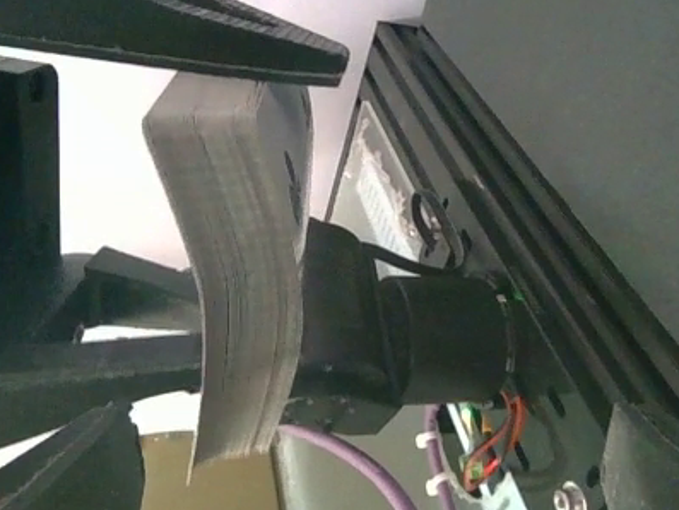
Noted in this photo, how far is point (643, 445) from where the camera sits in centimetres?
8.2

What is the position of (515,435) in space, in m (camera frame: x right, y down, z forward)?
(0.082, 0.084, 0.317)

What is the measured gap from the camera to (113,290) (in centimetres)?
17.4

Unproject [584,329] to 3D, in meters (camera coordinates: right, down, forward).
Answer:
(0.105, 0.032, 0.288)

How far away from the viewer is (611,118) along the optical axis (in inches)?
10.90

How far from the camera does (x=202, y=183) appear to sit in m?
0.097

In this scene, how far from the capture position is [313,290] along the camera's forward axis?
28.1cm

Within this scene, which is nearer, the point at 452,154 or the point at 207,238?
the point at 207,238

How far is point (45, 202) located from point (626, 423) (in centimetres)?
14.0

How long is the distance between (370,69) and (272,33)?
46.3 cm

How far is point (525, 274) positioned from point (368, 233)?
231 mm

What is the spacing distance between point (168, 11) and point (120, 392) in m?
0.078

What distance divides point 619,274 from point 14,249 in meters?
0.223

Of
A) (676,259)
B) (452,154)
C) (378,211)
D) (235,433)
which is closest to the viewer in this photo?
(235,433)

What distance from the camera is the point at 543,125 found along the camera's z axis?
1.066ft

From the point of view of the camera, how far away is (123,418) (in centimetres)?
9.2

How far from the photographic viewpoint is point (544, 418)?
0.301 m

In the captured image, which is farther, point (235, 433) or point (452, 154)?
point (452, 154)

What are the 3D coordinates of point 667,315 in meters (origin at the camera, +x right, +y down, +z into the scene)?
(0.122, 0.022, 0.247)

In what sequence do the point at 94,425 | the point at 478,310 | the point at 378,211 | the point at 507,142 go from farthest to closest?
the point at 378,211 > the point at 507,142 > the point at 478,310 > the point at 94,425

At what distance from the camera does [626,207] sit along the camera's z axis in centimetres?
26.9

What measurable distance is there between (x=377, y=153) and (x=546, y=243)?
0.236m

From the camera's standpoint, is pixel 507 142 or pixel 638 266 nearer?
pixel 638 266
